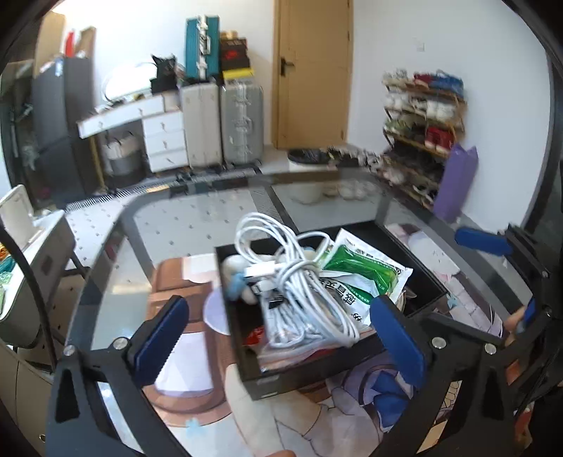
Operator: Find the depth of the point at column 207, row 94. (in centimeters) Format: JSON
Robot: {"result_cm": 134.1}
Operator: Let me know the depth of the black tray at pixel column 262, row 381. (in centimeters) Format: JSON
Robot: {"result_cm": 10.4}
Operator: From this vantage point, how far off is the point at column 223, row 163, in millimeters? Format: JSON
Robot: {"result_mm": 1758}
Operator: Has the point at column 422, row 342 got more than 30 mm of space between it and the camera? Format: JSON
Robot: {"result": true}
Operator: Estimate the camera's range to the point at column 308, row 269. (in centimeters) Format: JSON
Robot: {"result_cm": 14.6}
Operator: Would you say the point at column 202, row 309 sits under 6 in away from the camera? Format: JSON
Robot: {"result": false}
